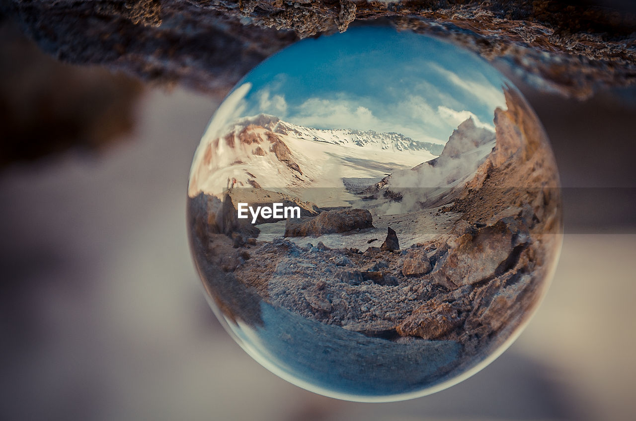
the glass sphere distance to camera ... 8.4 cm
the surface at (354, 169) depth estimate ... 8.4 cm
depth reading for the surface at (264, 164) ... 9.0 cm
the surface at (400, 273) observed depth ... 8.6 cm
